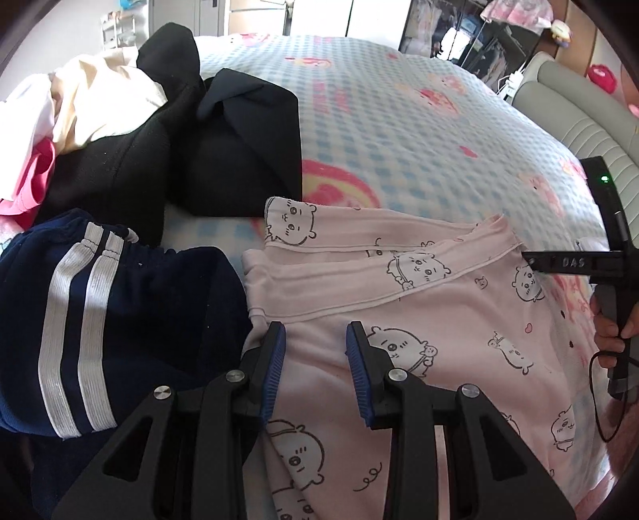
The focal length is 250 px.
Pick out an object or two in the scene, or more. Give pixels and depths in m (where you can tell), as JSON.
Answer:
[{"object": "navy striped garment", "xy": [99, 319]}, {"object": "bed", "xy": [419, 119], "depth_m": 0.347}]

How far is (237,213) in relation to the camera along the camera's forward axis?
0.165 m

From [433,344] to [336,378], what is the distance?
5.9 centimetres

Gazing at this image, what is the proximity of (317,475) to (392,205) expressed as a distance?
196 millimetres

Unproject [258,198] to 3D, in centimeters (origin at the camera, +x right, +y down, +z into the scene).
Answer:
(-3.8, -4.6, 16.5)

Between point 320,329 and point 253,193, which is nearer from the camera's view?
point 320,329

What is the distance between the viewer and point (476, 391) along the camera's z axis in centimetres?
6.2

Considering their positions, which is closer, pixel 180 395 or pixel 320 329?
pixel 180 395

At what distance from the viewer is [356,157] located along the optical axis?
23.4 cm

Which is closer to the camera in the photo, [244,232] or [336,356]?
[336,356]

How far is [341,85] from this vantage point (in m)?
0.388

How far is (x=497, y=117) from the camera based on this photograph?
0.481m

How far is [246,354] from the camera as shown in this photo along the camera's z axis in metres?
0.089

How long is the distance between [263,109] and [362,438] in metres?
0.221

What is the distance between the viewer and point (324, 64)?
470 mm

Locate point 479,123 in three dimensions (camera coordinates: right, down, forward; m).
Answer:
(0.419, -0.358, 0.439)

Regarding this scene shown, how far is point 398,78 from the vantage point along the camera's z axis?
1.630ft

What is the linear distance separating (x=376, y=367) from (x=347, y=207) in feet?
0.432
